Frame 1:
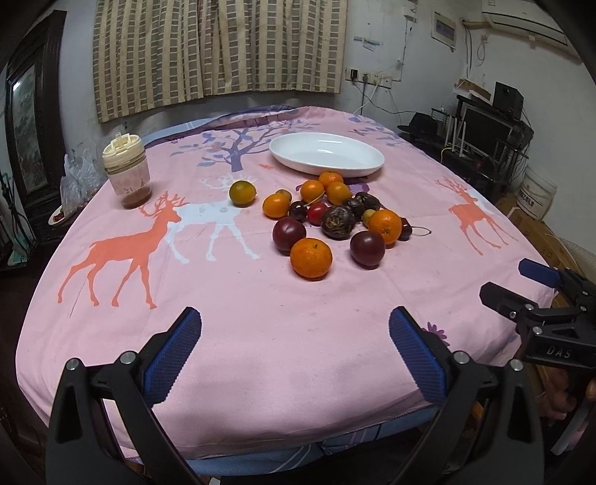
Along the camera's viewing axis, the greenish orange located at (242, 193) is 33.0 cm out.
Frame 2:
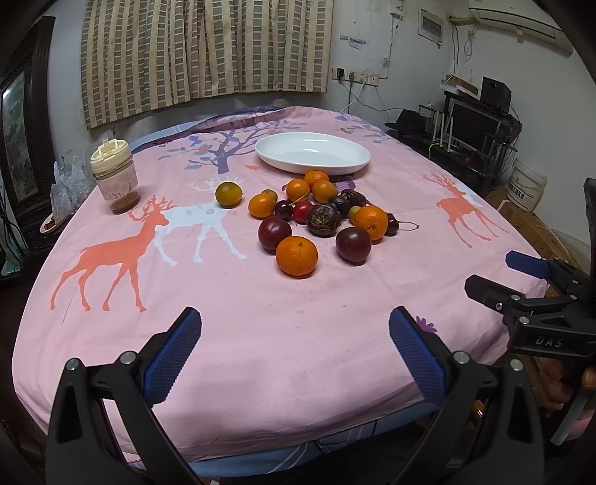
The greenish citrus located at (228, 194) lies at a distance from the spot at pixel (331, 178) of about 19.9 cm.
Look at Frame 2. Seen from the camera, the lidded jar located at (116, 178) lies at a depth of 28.5 cm.
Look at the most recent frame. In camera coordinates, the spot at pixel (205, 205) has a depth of 34.5 cm.
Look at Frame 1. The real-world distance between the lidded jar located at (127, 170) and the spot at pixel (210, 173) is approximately 17.7 cm.
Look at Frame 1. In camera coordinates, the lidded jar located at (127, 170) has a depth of 29.0 cm.
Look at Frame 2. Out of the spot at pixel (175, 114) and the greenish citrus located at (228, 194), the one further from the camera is the spot at pixel (175, 114).
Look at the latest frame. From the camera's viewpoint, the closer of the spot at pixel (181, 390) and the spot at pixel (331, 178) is the spot at pixel (181, 390).
